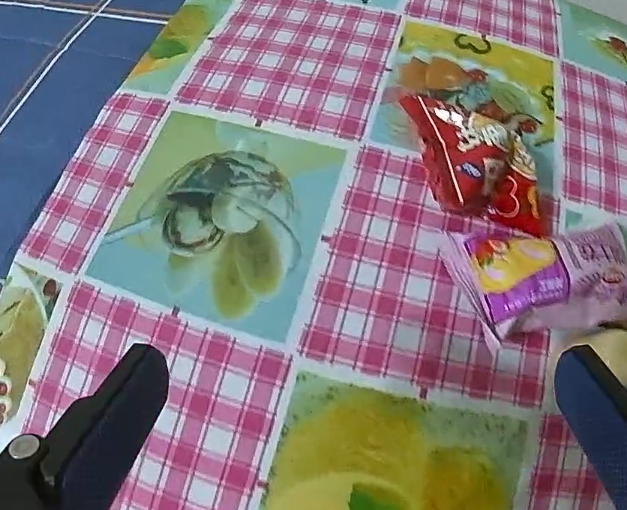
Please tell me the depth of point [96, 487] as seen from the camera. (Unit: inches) 2.9 inches
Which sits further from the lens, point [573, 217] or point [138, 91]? point [138, 91]
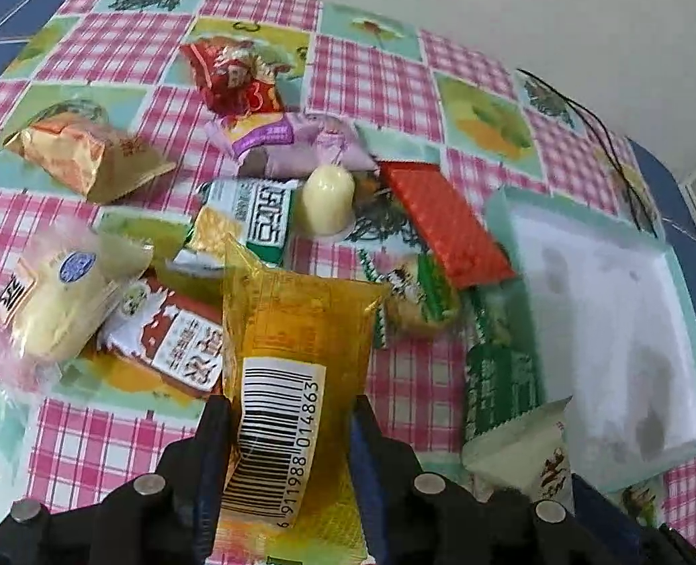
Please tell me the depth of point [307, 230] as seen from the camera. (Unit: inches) 10.1 inches
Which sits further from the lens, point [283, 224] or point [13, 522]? point [283, 224]
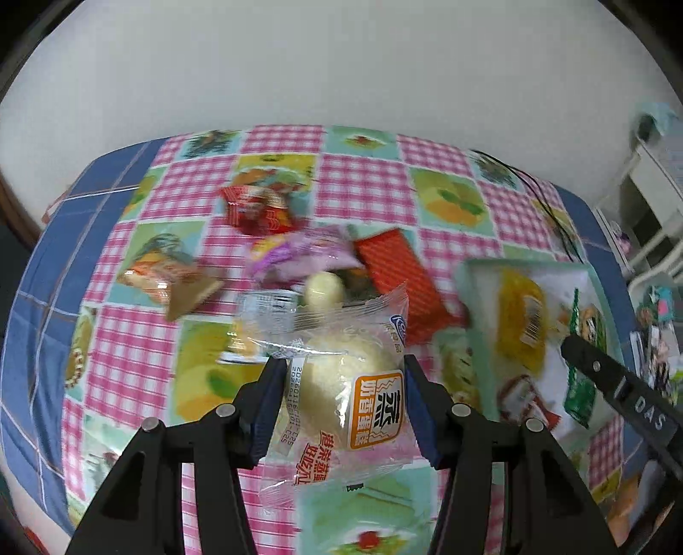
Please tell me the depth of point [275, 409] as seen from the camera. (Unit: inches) 3.5 inches
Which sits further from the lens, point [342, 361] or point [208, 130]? point [208, 130]
